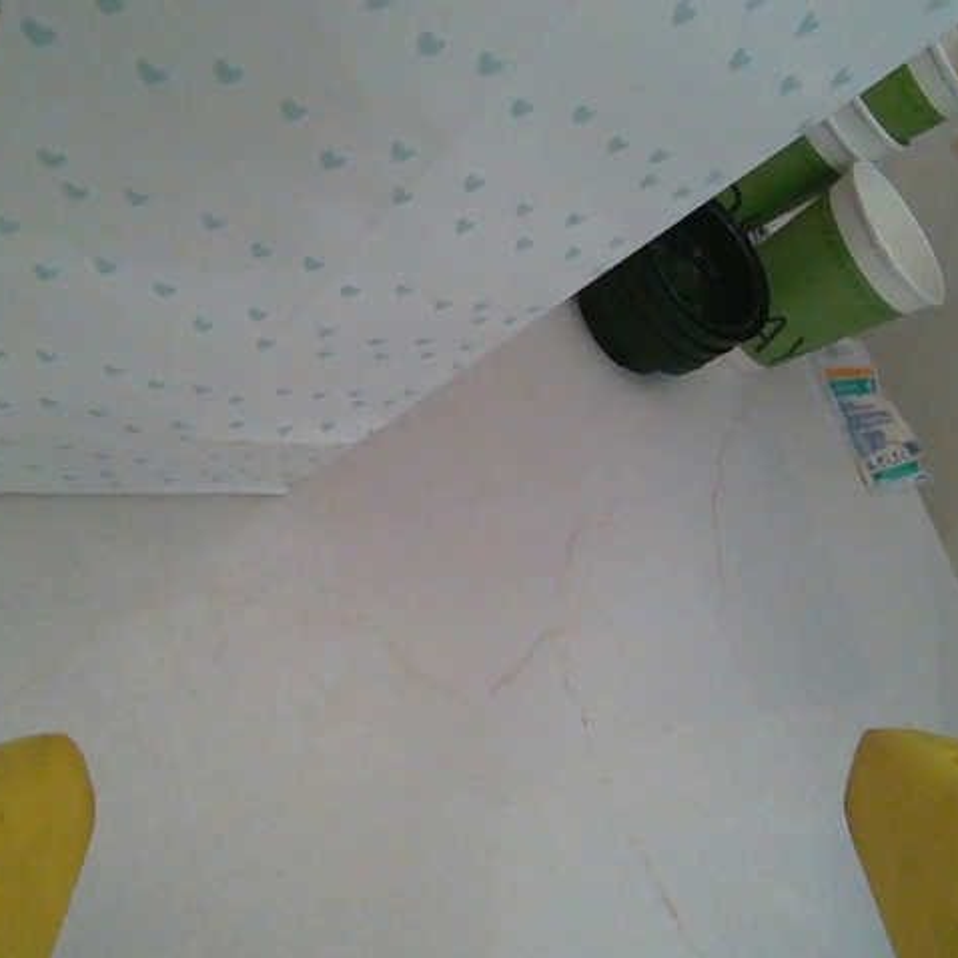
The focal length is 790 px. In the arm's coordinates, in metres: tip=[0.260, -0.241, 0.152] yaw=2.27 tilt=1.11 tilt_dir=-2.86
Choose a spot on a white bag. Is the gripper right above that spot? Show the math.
White bag: pixel (213, 201)
Spot straight below the gripper: (109, 848)
Error right in the image ≈ -0.040 m (measured parallel to the ground, though from here the point appears right of the landing spot)
Error up in the image ≈ 0.077 m
Image right, in the arm's axes = (cos(yaw), sin(yaw)) = (cos(2.27), sin(2.27)) = (-0.644, 0.765)
Image up, in the arm's axes = (-sin(yaw), cos(yaw)) = (-0.765, -0.644)
Move = error right · image right + error up · image up = -0.040 · (-0.644, 0.765) + 0.077 · (-0.765, -0.644) = (-0.033, -0.080) m
New position = tip + move = (0.260, -0.241) + (-0.033, -0.080) = (0.227, -0.321) m
Distance to move = √((-0.033)² + (-0.080)²) = 0.087 m
Lined up (within 0.02 m)? 0.087 ≥ 0.02, so no
